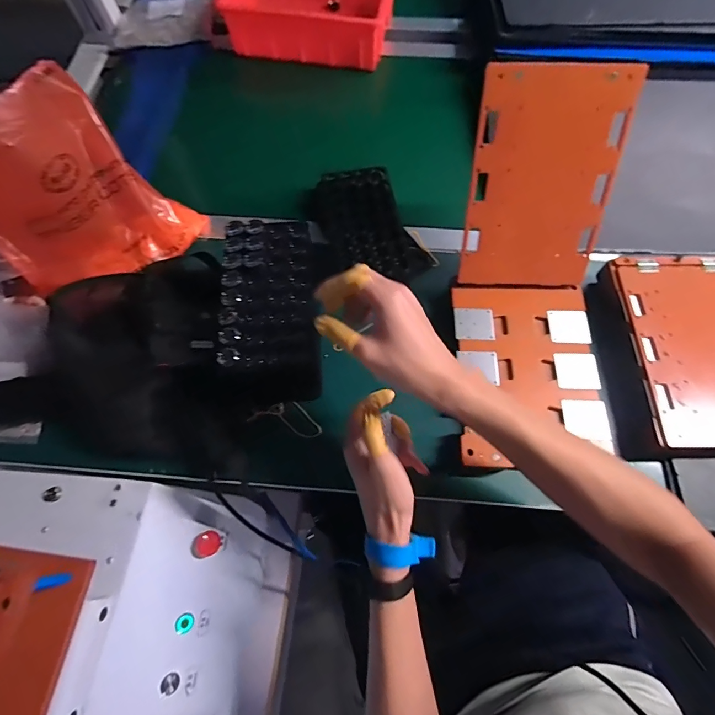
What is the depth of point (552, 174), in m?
0.474
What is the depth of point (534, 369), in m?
0.501
